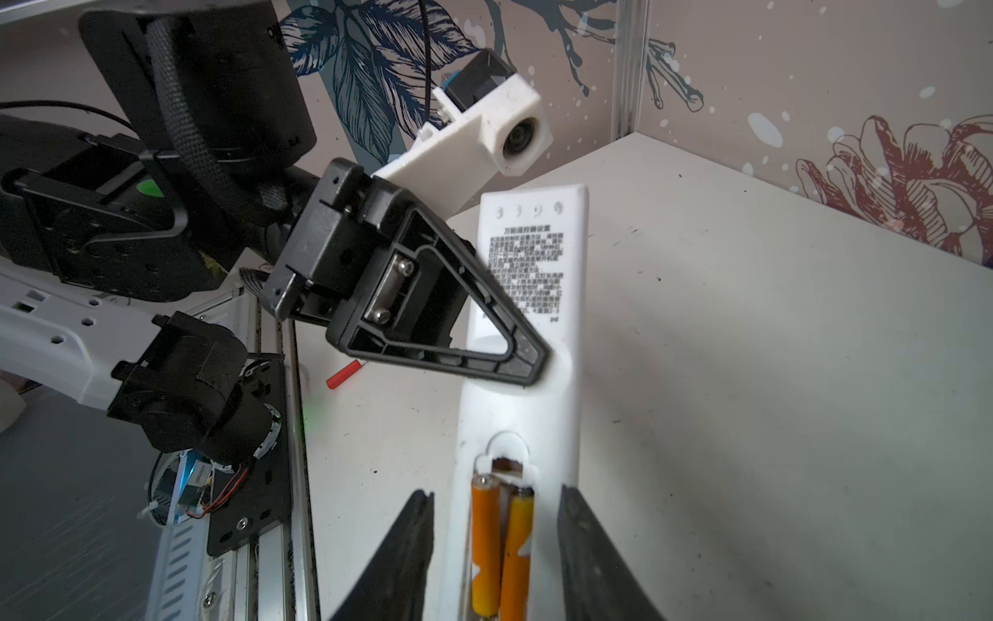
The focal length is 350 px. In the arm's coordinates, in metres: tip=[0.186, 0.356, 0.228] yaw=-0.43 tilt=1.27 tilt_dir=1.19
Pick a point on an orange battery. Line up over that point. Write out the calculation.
Orange battery: pixel (522, 501)
Where the gripper would land: (510, 543)
Gap right in the picture ≈ 0.005 m
Gap up in the picture ≈ 0.010 m
Picture right, in the arm's axes = (cos(yaw), sin(yaw)) = (cos(-0.43), sin(-0.43)) = (0.909, -0.417)
Picture up, in the arm's axes = (-sin(yaw), cos(yaw)) = (0.417, 0.909)
Move = gap right · picture right + gap up · picture up = 0.005 · (0.909, -0.417) + 0.010 · (0.417, 0.909) = (0.009, 0.007) m
Goal = tip + move = (0.186, 0.356) + (0.009, 0.007) = (0.195, 0.363) m
Distance to move = √(0.009² + 0.007²) = 0.011 m
Lined up before moving (within 0.02 m)? 0.011 < 0.02, so yes
